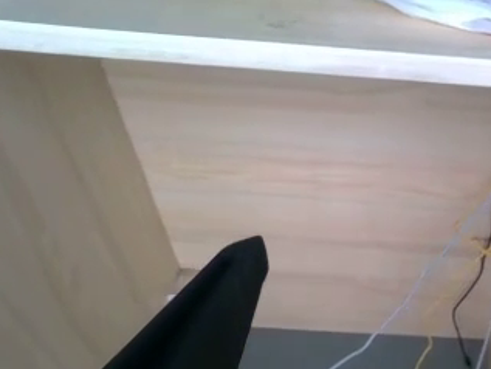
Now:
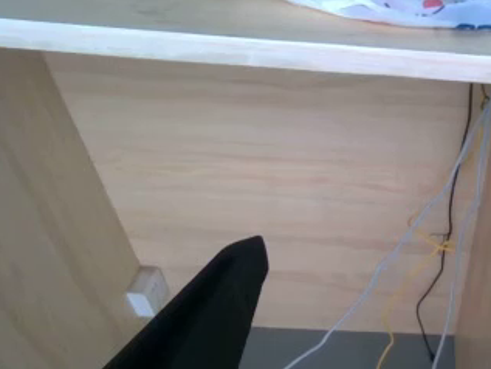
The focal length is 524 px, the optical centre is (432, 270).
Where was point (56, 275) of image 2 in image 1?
[109, 277]
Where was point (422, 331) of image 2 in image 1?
[458, 335]
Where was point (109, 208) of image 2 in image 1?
[155, 211]
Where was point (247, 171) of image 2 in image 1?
[293, 175]
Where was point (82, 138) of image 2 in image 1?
[134, 143]
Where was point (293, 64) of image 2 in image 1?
[423, 77]
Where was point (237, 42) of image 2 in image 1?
[372, 56]
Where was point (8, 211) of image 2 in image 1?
[69, 215]
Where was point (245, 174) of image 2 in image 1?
[292, 178]
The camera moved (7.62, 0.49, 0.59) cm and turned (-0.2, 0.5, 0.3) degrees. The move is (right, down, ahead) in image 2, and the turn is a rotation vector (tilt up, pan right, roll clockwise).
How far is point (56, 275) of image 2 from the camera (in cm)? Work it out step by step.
In image 1: (109, 277)
Lens distortion: small
Without the rotation = (109, 277) rotated by (0.2, -0.5, -0.3) degrees = (103, 277)
Parallax in x = 103 - 56 = 47 px
Pixels from centre = 103 - 432 = -329 px
Depth = (focal length * move right - pixels from centre * move ahead) / parallax = (524 * 7.62 - (-329) * 0.59) / 47 = (3992.88 - (-194.11)) / 47 = 4186.99 / 47 = 89.1 cm
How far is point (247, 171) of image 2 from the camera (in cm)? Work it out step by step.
In image 1: (293, 175)
Lens distortion: small
Without the rotation = (293, 175) rotated by (0.2, -0.5, -0.3) degrees = (288, 174)
Parallax in x = 288 - 247 = 41 px
Pixels from centre = 288 - 432 = -144 px
Depth = (focal length * move right - pixels from centre * move ahead) / parallax = (524 * 7.62 - (-144) * 0.59) / 41 = (3992.88 - (-84.96)) / 41 = 4077.84 / 41 = 99.5 cm
